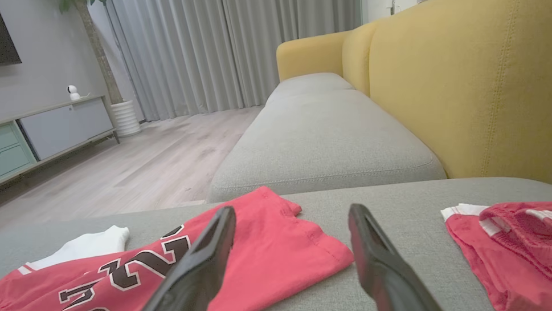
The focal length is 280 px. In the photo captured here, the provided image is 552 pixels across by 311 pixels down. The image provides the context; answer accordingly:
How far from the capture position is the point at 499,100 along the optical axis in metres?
0.474

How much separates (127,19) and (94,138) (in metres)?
1.799

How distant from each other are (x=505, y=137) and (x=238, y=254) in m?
0.507

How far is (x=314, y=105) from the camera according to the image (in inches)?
46.46

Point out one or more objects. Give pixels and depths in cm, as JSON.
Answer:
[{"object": "garment", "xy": [265, 254], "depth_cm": 29.9}]

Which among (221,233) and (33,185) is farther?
(33,185)

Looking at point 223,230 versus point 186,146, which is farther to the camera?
point 186,146

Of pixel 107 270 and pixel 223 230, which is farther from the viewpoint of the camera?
pixel 107 270

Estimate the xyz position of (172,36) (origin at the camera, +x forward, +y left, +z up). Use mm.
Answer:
(3668, 1262, 1436)

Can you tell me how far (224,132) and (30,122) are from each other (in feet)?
4.632

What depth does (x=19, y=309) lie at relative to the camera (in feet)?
0.915

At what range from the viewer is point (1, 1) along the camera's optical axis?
2.320 m

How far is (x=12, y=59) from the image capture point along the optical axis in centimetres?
226.3

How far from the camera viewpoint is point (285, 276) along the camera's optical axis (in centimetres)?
25.6

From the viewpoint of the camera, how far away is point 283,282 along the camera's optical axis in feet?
0.811

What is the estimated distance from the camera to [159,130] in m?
3.253

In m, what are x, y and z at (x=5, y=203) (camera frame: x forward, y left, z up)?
(1.839, 1.790, -0.312)

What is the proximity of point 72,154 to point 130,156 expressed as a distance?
0.949 metres
